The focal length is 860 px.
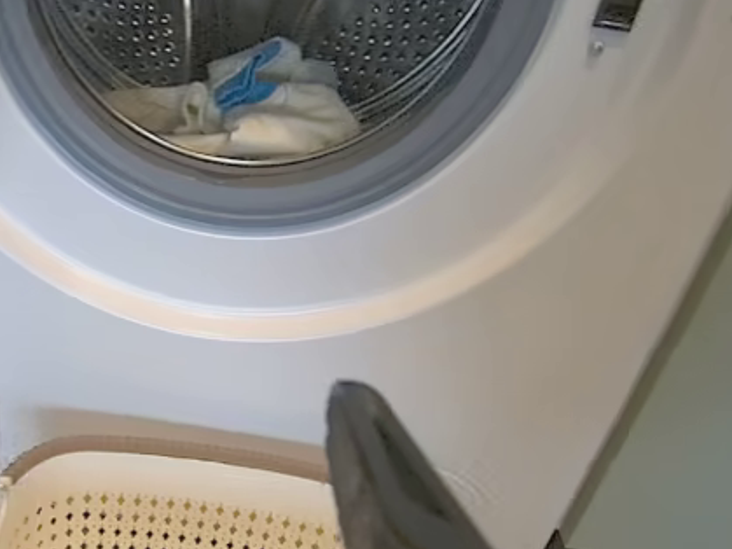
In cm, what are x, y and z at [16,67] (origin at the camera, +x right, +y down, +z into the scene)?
(-21.2, -12.8, 49.8)

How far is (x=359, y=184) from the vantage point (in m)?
0.56

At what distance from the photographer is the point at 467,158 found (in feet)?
1.82

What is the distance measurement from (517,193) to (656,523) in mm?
308

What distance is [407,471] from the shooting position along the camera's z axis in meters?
0.09

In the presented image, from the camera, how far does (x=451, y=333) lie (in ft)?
1.98

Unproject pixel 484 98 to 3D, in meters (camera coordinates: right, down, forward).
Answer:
(0.068, -0.103, 0.533)

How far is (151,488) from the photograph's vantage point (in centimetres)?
62.5

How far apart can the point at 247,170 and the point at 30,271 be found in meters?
0.17

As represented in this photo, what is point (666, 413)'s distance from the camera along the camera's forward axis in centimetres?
64.9

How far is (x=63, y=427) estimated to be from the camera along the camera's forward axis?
638 mm

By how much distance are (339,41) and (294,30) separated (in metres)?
0.05

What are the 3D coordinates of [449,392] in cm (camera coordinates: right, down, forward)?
(5.7, 8.4, 63.1)

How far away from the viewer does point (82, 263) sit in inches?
22.65

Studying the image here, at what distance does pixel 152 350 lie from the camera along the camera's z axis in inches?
23.74

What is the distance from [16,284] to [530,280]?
34.3 centimetres

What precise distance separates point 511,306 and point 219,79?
31.0 cm

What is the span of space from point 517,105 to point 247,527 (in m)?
0.36
